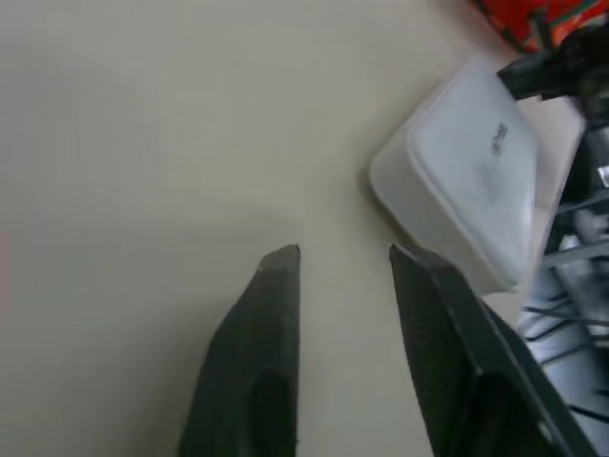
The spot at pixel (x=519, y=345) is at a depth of 6.4 centimeters.
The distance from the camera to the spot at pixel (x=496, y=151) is 22.2 centimeters.
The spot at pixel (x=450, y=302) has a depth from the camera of 6.7 centimeters.
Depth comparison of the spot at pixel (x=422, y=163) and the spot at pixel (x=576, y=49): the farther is the spot at pixel (x=576, y=49).
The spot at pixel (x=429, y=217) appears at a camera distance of 15.9 centimeters.
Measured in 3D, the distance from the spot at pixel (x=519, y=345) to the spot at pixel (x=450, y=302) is 1.3 centimeters.
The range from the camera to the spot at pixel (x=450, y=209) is 15.6 centimeters.
